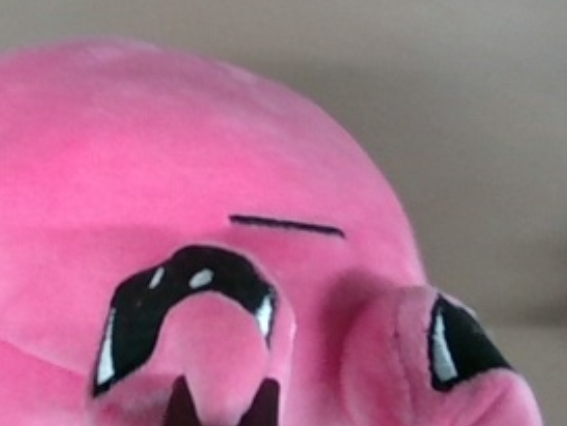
Depth estimate for point <167, 111>, please. Round it.

About 21 cm

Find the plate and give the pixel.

I'd need a view that shows the plate, and this one doesn't.

Find the toy and give the pixel.

<84, 225>

Checking: how far is point <366, 61> from point <437, 252>? Round it.

About 14 cm

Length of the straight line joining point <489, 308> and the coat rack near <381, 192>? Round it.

This image doesn't seem to have a coat rack in it.

